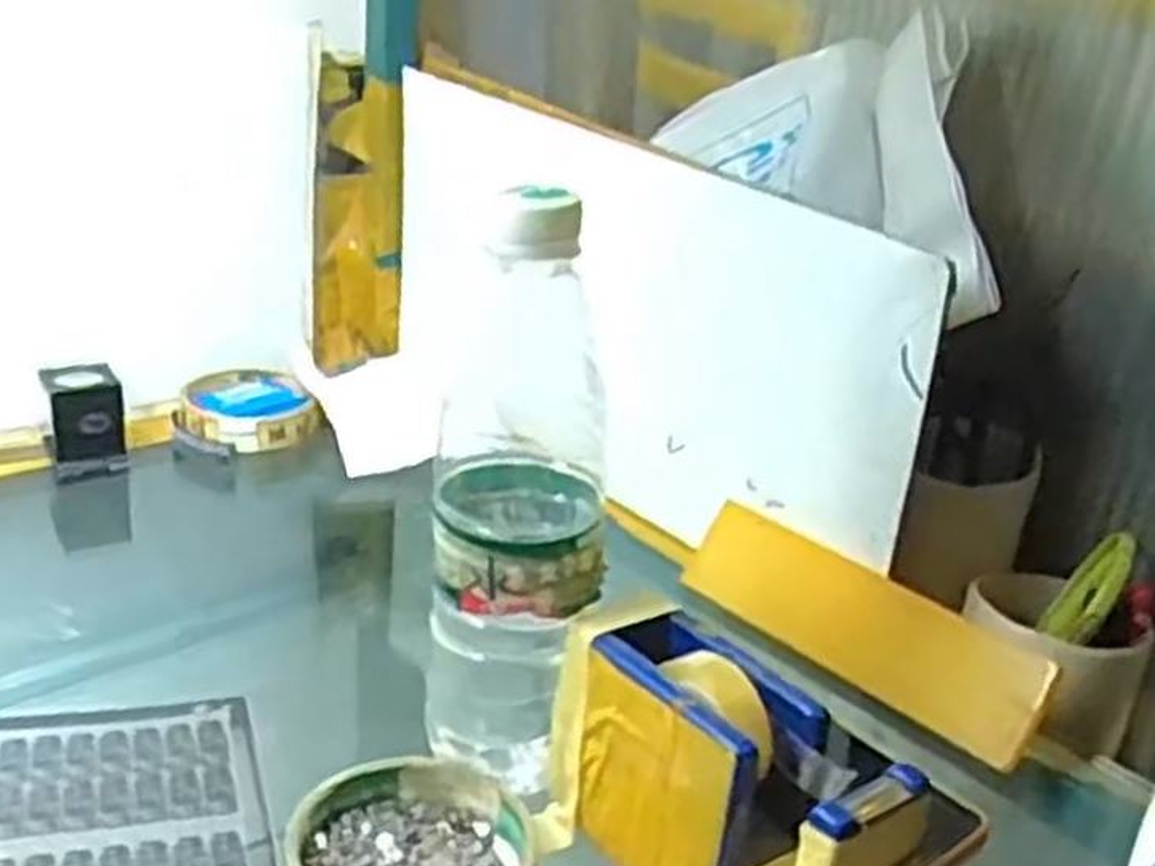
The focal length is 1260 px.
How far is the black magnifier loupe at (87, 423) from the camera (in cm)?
71.1
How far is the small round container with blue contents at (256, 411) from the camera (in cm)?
76.7
